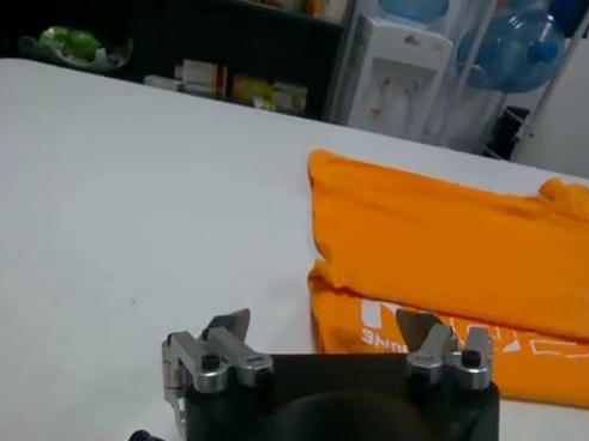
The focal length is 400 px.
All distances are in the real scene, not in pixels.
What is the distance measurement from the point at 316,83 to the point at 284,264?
1.546m

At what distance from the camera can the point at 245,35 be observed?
1637 mm

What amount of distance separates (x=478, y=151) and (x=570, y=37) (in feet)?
2.076

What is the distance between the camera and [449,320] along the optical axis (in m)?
0.288

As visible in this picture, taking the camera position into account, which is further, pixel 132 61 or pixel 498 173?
pixel 132 61

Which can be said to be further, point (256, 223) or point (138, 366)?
point (256, 223)

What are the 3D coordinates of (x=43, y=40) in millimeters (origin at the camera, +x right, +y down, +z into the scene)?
(-889, -639, 1426)

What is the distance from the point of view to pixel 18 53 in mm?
1517

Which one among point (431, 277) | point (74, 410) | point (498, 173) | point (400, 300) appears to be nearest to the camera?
point (74, 410)

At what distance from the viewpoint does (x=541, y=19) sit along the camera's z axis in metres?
1.355

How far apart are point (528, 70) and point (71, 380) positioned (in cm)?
153.7

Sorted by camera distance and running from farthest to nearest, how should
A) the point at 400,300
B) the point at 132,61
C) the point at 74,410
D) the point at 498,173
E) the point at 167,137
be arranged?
the point at 132,61, the point at 498,173, the point at 167,137, the point at 400,300, the point at 74,410

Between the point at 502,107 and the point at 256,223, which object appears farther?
the point at 502,107

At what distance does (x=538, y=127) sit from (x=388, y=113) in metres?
0.921

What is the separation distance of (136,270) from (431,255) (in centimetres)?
24.6

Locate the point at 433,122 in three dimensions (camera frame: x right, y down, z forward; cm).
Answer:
(66.5, -46.5, 185.6)

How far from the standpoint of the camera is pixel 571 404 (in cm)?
24.3

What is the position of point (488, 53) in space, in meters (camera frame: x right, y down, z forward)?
(0.695, -0.597, 1.378)

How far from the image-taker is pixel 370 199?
1.363ft

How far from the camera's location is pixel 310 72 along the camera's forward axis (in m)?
1.703

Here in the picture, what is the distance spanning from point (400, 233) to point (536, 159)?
1.975 m

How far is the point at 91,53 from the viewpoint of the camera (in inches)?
56.90

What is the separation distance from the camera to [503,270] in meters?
0.354
